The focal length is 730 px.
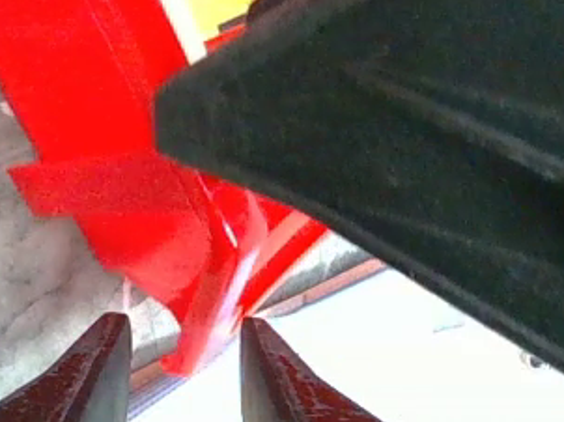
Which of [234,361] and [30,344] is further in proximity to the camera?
[234,361]

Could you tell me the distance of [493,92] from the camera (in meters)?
0.086

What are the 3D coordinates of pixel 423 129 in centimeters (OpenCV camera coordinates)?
(1.7, -1.0, 9.0)

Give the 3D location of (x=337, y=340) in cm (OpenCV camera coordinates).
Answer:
(1.8, 4.3, 24.6)

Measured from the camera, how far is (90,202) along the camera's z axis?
163mm

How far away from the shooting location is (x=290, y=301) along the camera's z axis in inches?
9.44

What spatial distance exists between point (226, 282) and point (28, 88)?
0.066 m

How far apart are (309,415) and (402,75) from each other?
0.045 metres

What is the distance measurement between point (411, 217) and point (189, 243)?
0.221 ft

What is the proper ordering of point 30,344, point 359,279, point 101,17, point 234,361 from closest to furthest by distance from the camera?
1. point 101,17
2. point 30,344
3. point 234,361
4. point 359,279

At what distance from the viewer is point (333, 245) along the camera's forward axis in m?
0.258

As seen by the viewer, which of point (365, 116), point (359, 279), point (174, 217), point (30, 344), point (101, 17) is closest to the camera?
point (365, 116)

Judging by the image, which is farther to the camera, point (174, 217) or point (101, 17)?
point (174, 217)

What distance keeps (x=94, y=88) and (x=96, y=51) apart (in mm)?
10

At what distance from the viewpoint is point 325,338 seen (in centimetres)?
24.3

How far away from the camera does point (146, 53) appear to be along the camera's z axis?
0.120m

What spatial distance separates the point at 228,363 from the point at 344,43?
149 millimetres

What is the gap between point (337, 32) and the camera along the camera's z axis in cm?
8.9

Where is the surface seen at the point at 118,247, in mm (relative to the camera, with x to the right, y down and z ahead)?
(-41, 9, 180)

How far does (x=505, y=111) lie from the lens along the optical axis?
0.086m

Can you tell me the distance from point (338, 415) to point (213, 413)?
0.127 m

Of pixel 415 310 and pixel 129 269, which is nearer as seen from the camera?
pixel 129 269

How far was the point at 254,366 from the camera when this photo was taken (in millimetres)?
128
